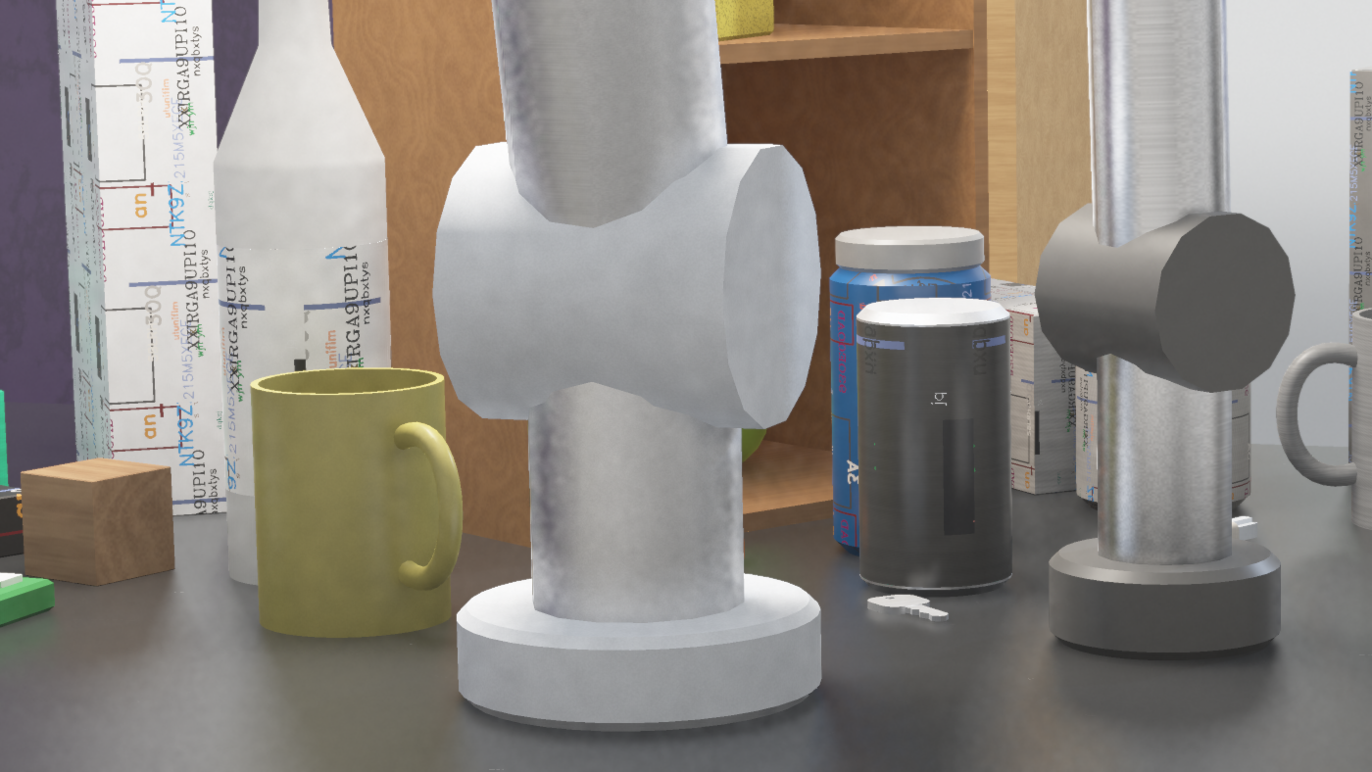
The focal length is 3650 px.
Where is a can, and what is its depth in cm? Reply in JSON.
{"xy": [934, 446], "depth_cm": 154.5}
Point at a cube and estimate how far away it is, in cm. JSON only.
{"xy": [97, 521], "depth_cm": 161.9}
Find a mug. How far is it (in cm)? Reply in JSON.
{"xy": [354, 502], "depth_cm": 149.4}
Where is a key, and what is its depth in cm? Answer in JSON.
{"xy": [906, 606], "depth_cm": 152.5}
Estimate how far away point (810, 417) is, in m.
1.908
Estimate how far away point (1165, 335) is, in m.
1.402
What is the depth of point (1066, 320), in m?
1.449
